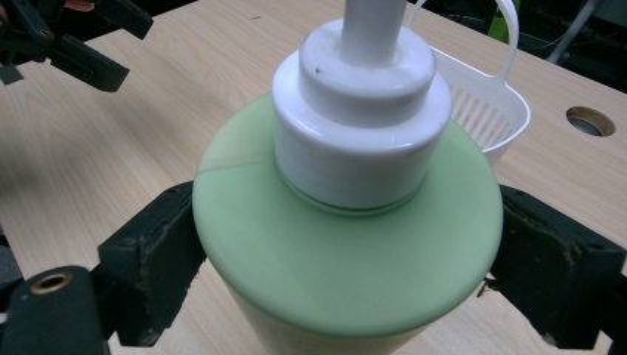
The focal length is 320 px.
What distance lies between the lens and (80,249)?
26.1 cm

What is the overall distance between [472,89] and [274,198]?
0.239 meters

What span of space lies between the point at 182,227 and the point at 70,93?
41.4 centimetres

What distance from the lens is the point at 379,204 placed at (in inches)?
2.45

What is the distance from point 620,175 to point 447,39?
27.0 cm

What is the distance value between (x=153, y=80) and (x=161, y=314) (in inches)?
15.63

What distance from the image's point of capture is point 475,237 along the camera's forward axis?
0.213 feet

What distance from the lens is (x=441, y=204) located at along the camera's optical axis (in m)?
0.068

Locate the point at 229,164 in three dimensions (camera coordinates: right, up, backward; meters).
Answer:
(-0.019, 0.003, -0.073)

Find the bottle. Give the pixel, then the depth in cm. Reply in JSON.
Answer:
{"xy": [348, 244], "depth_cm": 6.1}

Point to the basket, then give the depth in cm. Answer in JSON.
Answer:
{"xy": [479, 111], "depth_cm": 25.3}

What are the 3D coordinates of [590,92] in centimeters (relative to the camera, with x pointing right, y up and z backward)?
(34.3, 10.4, -39.3)

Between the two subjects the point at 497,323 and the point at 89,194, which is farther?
the point at 89,194

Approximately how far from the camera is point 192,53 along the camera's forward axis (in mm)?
432

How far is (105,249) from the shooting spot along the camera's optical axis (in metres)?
0.061

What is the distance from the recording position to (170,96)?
0.378 metres

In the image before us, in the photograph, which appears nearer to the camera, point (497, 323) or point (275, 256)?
point (275, 256)

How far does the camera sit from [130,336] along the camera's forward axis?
0.219ft

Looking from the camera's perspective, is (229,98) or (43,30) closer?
(43,30)
